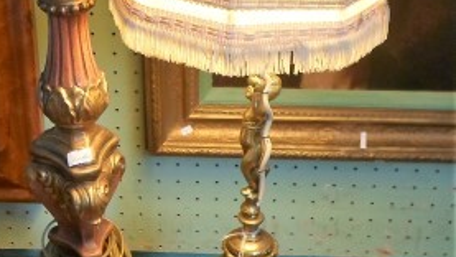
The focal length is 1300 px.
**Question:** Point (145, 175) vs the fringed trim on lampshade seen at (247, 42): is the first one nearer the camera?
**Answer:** no

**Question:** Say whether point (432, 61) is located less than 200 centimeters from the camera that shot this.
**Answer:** yes

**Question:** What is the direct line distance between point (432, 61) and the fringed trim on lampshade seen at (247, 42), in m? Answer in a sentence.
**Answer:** The actual distance between point (432, 61) and the fringed trim on lampshade seen at (247, 42) is close to 0.497 meters.

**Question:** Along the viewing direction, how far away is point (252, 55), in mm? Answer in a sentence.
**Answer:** Measured from the camera, point (252, 55) is 1279 millimeters away.

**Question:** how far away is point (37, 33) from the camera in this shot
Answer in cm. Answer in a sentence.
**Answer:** The range from the camera to point (37, 33) is 171.7 centimeters.

